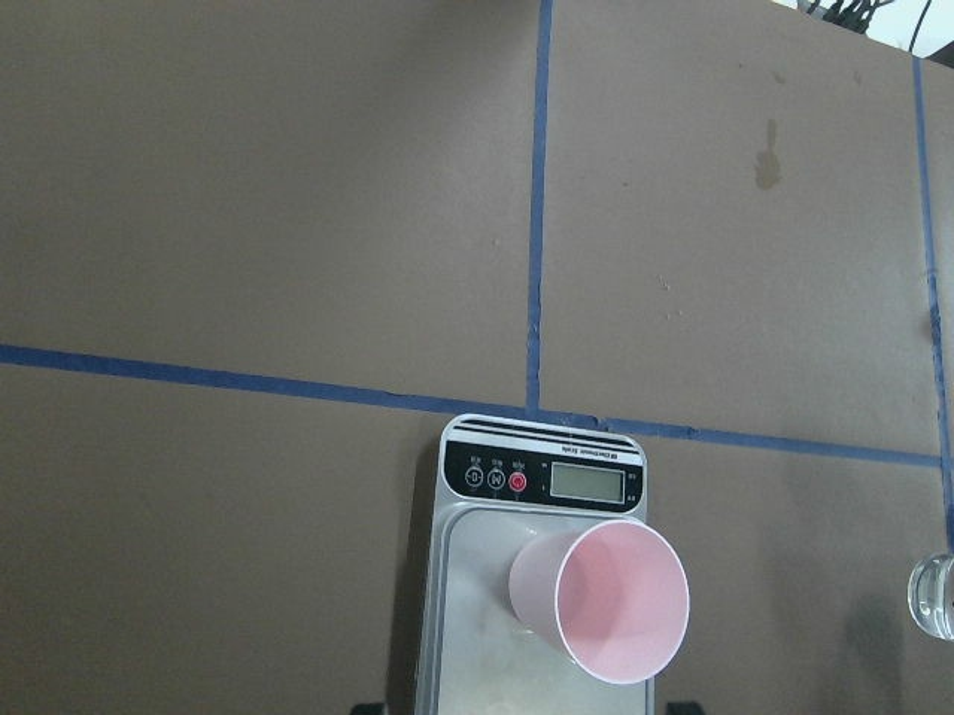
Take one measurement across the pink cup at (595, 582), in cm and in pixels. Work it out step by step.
Physical size ≈ 9.4 cm
Edge pixels: (538, 539), (679, 645)
Apparent size = sqrt((679 - 538)^2 + (645 - 539)^2) = 176 px
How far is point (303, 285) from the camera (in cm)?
44.7
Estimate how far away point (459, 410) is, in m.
0.467
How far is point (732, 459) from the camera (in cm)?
53.6
